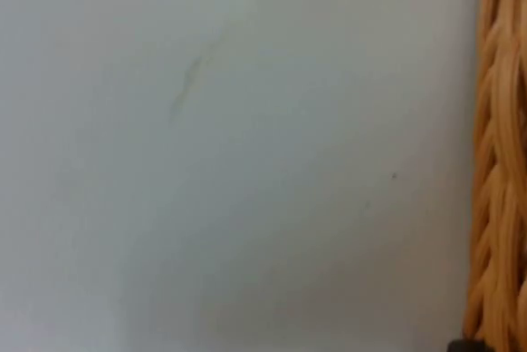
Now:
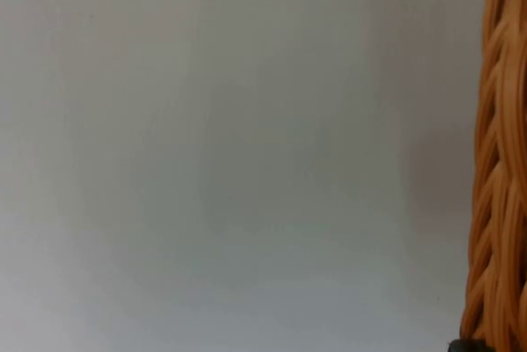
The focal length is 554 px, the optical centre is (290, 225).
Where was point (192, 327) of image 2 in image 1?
out of view
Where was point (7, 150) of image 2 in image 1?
out of view
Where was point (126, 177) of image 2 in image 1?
out of view
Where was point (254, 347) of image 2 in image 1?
out of view
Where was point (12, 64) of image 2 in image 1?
out of view
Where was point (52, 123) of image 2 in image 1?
out of view
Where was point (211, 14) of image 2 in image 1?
out of view
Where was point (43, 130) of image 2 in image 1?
out of view
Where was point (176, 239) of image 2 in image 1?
out of view
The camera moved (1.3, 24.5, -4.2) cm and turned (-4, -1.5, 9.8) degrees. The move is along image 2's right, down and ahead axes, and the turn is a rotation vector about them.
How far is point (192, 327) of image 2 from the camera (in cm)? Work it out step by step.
Same point in image 1: out of view, so can't triangulate
Depth ≈ 22.3 cm
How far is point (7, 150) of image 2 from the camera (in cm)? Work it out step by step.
Same point in image 1: out of view, so can't triangulate
Depth ≈ 18.5 cm
